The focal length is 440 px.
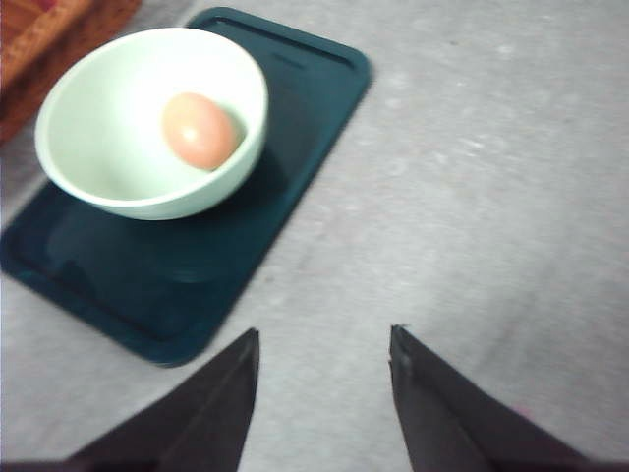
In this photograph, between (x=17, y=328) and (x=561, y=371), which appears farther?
(x=17, y=328)

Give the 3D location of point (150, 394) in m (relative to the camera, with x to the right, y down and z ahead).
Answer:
(-0.097, 0.090, 0.251)

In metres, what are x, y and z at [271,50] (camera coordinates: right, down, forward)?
(-0.041, -0.149, 0.360)

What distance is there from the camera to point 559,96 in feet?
1.075

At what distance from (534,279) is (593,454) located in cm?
9.6

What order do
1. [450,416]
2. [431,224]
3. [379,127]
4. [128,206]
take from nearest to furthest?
[450,416], [128,206], [431,224], [379,127]

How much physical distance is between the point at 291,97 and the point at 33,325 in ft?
0.755

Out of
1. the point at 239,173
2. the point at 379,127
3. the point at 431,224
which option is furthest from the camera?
the point at 379,127

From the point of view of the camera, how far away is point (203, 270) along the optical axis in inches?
11.00

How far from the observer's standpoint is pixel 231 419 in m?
0.096

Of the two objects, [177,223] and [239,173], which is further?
[177,223]

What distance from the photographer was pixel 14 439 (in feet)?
0.802

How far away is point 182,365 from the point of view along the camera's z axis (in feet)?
0.843

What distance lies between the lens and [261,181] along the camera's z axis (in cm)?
30.6

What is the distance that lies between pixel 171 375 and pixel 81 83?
18.4 cm

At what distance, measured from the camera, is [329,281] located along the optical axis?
0.275m

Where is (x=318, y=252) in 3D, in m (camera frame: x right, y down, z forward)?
(-0.003, 0.011, 0.284)

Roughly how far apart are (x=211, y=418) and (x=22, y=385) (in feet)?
0.777

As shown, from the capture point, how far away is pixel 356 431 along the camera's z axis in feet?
0.781

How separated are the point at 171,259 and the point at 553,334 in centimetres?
23.3

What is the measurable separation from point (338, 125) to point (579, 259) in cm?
17.9

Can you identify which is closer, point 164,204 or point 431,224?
point 164,204

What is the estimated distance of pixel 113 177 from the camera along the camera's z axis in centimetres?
28.4
